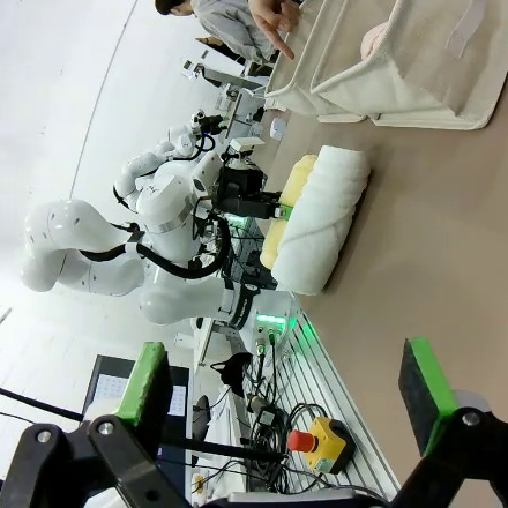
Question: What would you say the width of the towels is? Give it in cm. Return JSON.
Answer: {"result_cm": 8.3}

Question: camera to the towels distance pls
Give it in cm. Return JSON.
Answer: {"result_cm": 56.3}

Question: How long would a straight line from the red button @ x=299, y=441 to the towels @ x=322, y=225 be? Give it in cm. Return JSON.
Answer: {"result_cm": 37.1}

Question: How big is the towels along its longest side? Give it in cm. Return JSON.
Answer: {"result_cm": 21.4}

